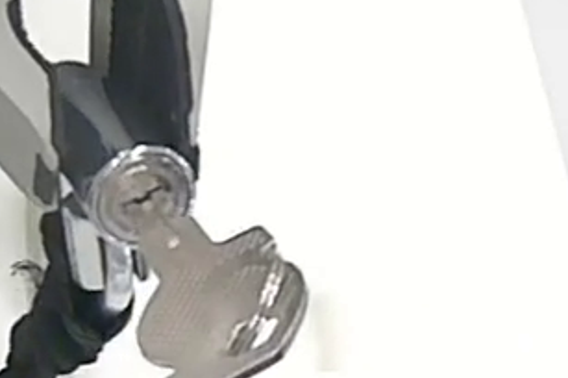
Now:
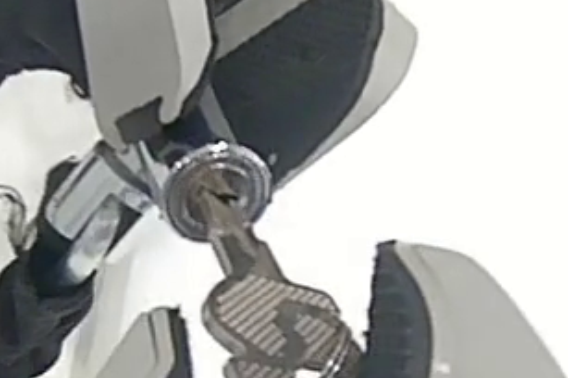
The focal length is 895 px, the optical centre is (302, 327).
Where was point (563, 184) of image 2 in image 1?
[493, 74]
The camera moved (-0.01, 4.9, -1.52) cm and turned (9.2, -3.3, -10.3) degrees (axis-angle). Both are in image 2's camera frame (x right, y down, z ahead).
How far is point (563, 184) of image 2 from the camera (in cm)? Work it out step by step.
Match in image 1: (493, 74)
Lens distortion: small
Without the rotation = (493, 74) rotated by (-9.2, 3.3, 10.3) degrees = (570, 262)
Parallax in y = 262 - 184 = 78 px
Pixels from centre = 262 - 327 = -65 px
Depth = (focal length × move down - pixels from centre × move ahead) / parallax = (895 × 4.9 - (-65) × (-1.52)) / 78 = (4385.5 - 98.8) / 78 = 4286.7 / 78 = 55.0 cm
